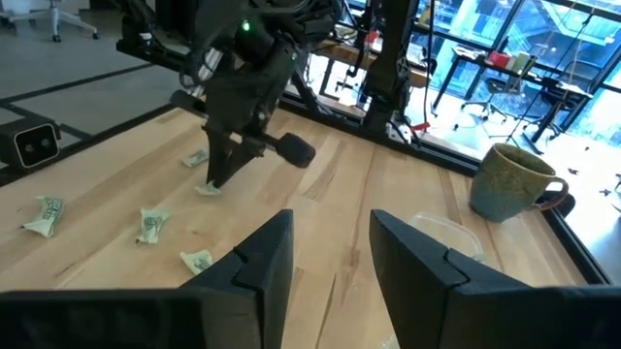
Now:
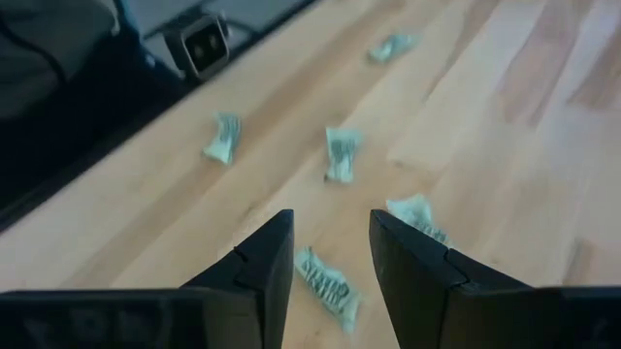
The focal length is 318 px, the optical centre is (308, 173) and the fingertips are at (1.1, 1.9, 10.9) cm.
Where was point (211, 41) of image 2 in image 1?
[43, 142]
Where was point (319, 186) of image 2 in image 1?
[131, 248]
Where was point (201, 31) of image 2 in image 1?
[34, 131]
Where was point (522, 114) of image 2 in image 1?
[276, 202]
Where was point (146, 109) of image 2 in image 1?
out of view
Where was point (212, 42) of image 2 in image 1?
[45, 143]
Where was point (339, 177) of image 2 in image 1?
[147, 240]
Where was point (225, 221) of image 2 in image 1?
[41, 279]
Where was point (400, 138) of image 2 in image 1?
[197, 216]
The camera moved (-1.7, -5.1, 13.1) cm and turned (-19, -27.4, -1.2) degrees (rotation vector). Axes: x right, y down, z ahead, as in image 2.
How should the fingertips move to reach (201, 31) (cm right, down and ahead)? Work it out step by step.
Same point in image 1: (34, 131)
Lens distortion: small
Corrected for the turn = (34, 131) rotated by (19, 27.4, 1.2) degrees = (222, 34)
Parallax in x = 222 - 201 = 21 px
Pixels from centre = 222 - 308 = -86 px
Depth = (focal length * move right - pixels from centre * move ahead) / parallax = (318 * (-1.7) - (-86) * 13.1) / 21 = (-540.6 - (-1126.6)) / 21 = 586 / 21 = 27.9 cm
Right of the camera = (x - centre x) * depth / focal length = (201 - 308) * 27.9 / 318 = -9.4 cm
Down from the camera = (y - centre y) * depth / focal length = (31 - 173) * 27.9 / 318 = -12.5 cm
Offset = (right, down, depth) - fingertips = (-9.4, -12.5, 27.9) - (1.1, 1.9, 10.9) = (-10.5, -14.4, 17.0) cm
If I closed now, would that point be between the fingertips? no
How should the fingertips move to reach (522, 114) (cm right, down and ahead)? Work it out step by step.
Same point in image 1: (276, 202)
Lens distortion: small
Corrected for the turn = (276, 202) rotated by (19, 27.4, 1.2) degrees = (438, 92)
Parallax in x = 438 - 522 = -84 px
Pixels from centre = 438 - 308 = 130 px
Depth = (focal length * move right - pixels from centre * move ahead) / parallax = (318 * (-1.7) - 130 * 13.1) / (-84) = (-540.6 - 1703) / (-84) = -2243.6 / (-84) = 26.7 cm
Right of the camera ~ 18.2 cm
Down from the camera ~ -4.9 cm
Offset = (right, down, depth) - fingertips = (18.2, -4.9, 26.7) - (1.1, 1.9, 10.9) = (17.1, -6.8, 15.8) cm
If I closed now, would that point be between the fingertips? no
